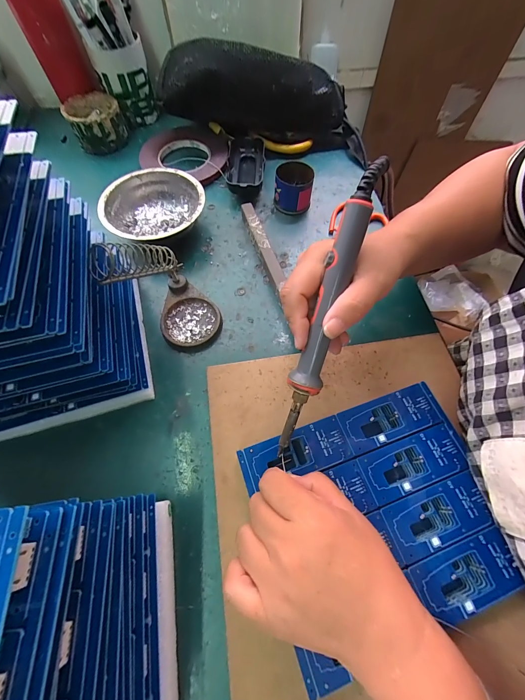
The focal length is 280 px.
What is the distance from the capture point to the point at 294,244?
0.377 metres

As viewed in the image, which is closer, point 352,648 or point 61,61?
point 352,648

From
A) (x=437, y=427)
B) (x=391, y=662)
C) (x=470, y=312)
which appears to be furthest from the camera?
(x=470, y=312)

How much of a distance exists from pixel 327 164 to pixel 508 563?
0.517 m

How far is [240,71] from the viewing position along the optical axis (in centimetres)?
38.5

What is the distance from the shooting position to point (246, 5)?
0.427 metres

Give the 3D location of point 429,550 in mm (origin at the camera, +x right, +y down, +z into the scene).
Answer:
(128, 154, 213)

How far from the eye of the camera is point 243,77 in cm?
39.1

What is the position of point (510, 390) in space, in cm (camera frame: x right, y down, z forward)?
(16.5, 2.6, 18.3)

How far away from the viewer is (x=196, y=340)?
314 mm

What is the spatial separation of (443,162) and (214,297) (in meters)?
0.663

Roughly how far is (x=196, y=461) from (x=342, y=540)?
148 millimetres

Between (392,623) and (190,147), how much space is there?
1.945ft

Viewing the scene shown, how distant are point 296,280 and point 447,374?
0.698ft

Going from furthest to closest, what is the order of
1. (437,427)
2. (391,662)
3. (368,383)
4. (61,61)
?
(61,61) → (368,383) → (437,427) → (391,662)

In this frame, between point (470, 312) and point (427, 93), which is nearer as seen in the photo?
point (427, 93)

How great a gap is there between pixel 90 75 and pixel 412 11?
47.6cm

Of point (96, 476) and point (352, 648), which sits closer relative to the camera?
point (352, 648)

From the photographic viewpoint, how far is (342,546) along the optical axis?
0.163m

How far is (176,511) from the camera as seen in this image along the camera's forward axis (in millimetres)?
246

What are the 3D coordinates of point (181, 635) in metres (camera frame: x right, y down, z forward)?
(-0.060, 0.213, 0.212)

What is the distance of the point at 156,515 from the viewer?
0.765 ft

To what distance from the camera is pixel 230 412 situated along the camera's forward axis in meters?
0.281
